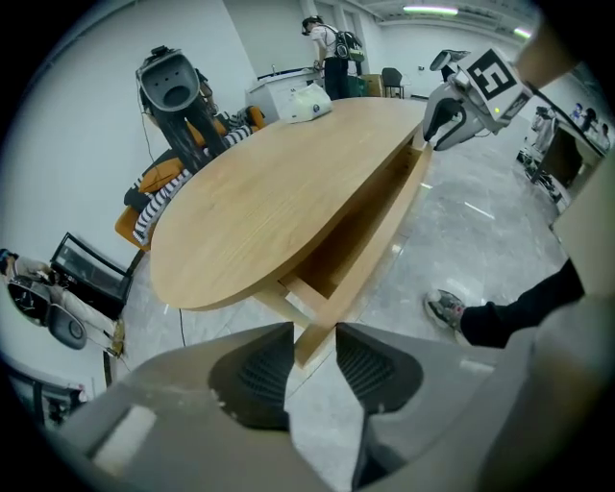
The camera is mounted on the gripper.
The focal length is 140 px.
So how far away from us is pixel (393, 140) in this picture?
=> Roughly 17.2 cm.
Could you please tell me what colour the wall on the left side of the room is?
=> The wall on the left is white.
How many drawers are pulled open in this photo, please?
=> Just one.
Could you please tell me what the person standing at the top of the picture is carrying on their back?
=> The person is carrying a backpack.
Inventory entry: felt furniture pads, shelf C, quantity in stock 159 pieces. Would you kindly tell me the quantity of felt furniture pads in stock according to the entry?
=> The entry lists 159 pieces in stock.
